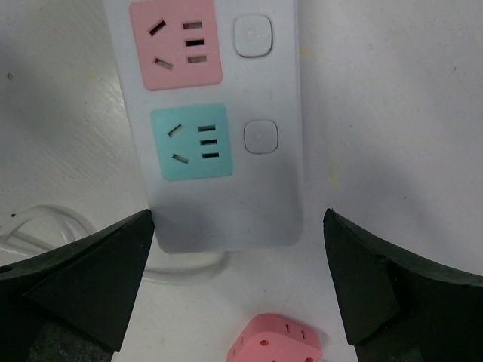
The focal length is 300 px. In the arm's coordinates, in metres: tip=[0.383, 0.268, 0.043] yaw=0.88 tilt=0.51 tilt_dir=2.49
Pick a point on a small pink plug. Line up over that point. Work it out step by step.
Small pink plug: pixel (272, 337)
Spot straight below the gripper: (236, 216)
Error right in the picture ≈ 0.021 m
Error up in the picture ≈ -0.101 m
Picture right, in the arm's axes = (cos(yaw), sin(yaw)) = (cos(0.88), sin(0.88)) = (0.637, 0.771)
Picture up, in the arm's axes = (-sin(yaw), cos(yaw)) = (-0.771, 0.637)
Move = error right * picture right + error up * picture up = 0.021 * (0.637, 0.771) + (-0.101) * (-0.771, 0.637) = (0.091, -0.048) m
Target = tip + move = (0.383, 0.268) + (0.091, -0.048) = (0.474, 0.220) m
Length of the move = sqrt(0.091^2 + (-0.048)^2) = 0.103 m
Lined up before the move (within 0.02 m)? 0.103 >= 0.02, so no
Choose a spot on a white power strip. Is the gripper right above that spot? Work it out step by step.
White power strip: pixel (208, 67)
Spot straight below the gripper: (236, 216)
Error right in the picture ≈ -0.010 m
Error up in the picture ≈ 0.071 m
Picture right, in the arm's axes = (cos(yaw), sin(yaw)) = (cos(0.88), sin(0.88)) = (0.637, 0.771)
Picture up, in the arm's axes = (-sin(yaw), cos(yaw)) = (-0.771, 0.637)
Move = error right * picture right + error up * picture up = -0.010 * (0.637, 0.771) + 0.071 * (-0.771, 0.637) = (-0.061, 0.038) m
Target = tip + move = (0.383, 0.268) + (-0.061, 0.038) = (0.322, 0.306) m
Length of the move = sqrt((-0.061)^2 + 0.038^2) = 0.072 m
Lined up (within 0.02 m)? 0.072 >= 0.02, so no
